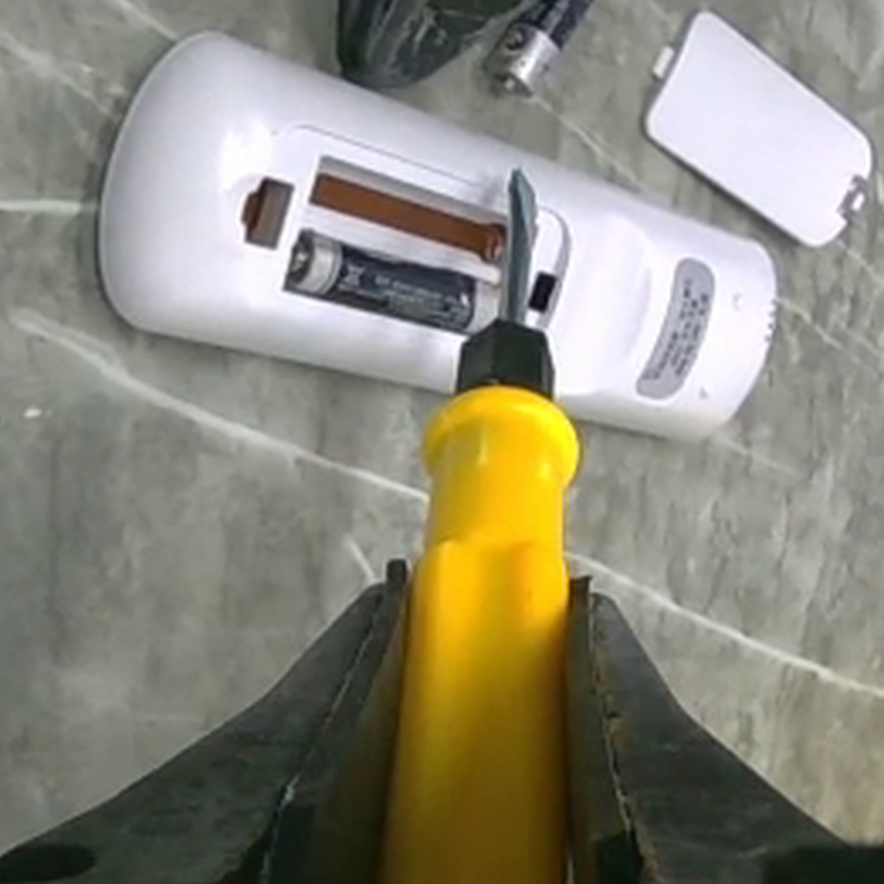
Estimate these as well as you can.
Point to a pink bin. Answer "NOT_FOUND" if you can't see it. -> NOT_FOUND
How wide should I open the fingers to get around the white cover? Round it. Don't use digits. Answer "NOT_FOUND" if you can't see it. -> Three centimetres.
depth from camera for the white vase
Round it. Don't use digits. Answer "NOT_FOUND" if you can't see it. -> NOT_FOUND
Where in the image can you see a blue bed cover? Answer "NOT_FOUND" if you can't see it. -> NOT_FOUND
